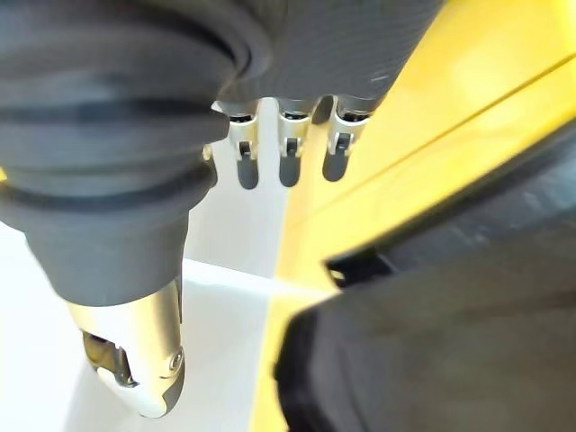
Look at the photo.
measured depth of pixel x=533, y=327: 163 millimeters
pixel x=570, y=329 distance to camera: 149 millimeters
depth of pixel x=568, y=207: 164 millimeters
